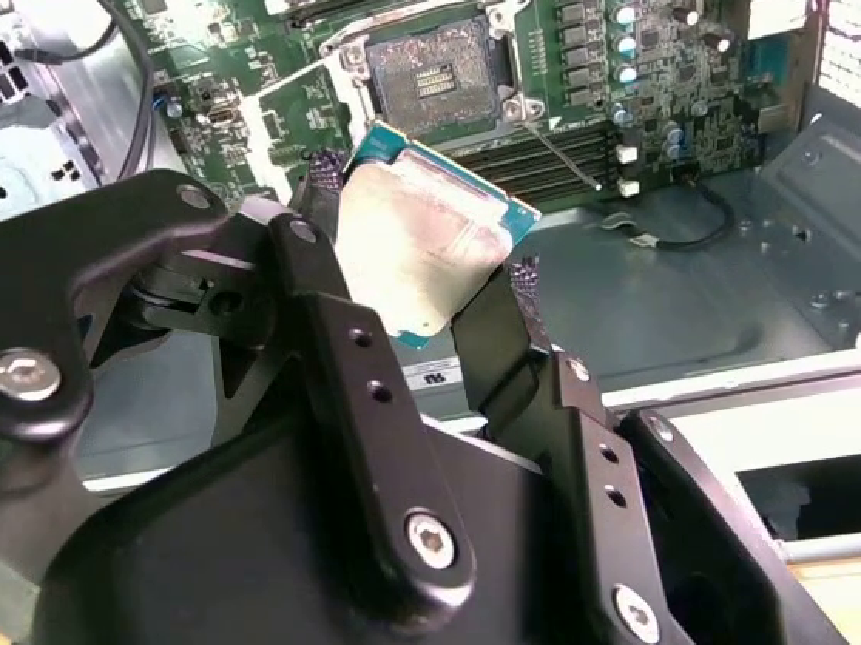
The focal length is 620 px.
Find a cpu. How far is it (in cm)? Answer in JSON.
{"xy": [406, 264], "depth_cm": 14.7}
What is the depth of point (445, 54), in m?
0.297
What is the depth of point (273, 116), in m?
0.320
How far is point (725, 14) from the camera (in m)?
0.283
